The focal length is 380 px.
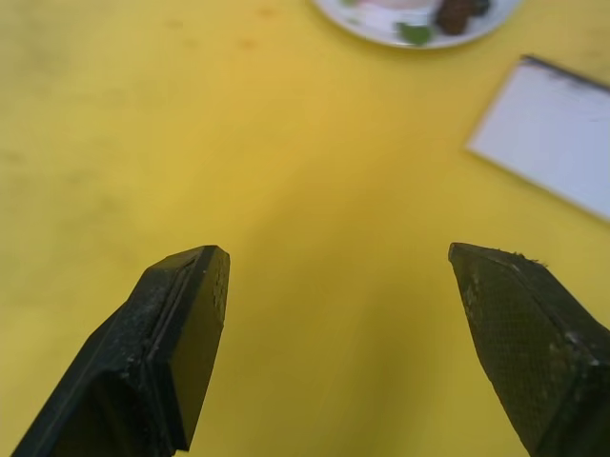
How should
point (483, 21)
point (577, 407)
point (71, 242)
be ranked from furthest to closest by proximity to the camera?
point (483, 21)
point (71, 242)
point (577, 407)

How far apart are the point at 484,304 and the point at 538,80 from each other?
165 mm

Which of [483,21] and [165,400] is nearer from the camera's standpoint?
[165,400]

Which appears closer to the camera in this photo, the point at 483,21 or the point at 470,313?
the point at 470,313

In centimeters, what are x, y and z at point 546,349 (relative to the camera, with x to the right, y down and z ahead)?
(4.1, 2.0, 6.3)

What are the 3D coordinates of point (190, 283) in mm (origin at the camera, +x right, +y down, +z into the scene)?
(-23, 10, 72)

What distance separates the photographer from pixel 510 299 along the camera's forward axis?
7.3 centimetres

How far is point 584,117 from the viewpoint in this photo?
18.5cm

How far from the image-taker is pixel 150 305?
6.7cm

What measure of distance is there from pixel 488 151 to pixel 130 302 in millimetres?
172

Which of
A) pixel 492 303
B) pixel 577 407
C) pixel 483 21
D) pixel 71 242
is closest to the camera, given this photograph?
pixel 577 407

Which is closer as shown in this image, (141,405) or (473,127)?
(141,405)

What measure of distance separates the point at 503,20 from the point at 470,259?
184 mm

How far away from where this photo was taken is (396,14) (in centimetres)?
18.8

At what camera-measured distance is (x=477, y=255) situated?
88 mm

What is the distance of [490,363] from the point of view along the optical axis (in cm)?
8.2

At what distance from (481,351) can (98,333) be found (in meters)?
0.080

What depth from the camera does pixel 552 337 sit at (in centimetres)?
6.2

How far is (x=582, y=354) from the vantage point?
57mm

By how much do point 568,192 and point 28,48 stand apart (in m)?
0.285

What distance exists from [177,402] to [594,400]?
6.6cm

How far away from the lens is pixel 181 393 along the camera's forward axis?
0.063 meters

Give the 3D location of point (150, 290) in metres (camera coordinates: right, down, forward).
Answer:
(-0.030, 0.012, 0.070)
